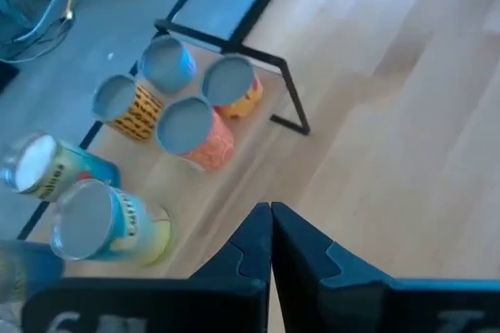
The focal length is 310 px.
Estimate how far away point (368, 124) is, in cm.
45.4
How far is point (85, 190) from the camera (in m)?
0.272
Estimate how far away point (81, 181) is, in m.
0.277
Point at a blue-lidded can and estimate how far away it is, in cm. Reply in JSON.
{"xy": [112, 227], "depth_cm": 25.3}
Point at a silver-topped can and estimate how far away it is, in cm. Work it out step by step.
Pixel: (47, 163)
Edge pixels: (48, 200), (72, 146)
Size in pixels = sqrt((72 - 48)**2 + (200 - 146)**2) = 59 px
Physical size ~ 6.0 cm
Distance from the camera = focal length * physical size / size in pixels = 310 * 6.0 / 59 = 31.5 cm
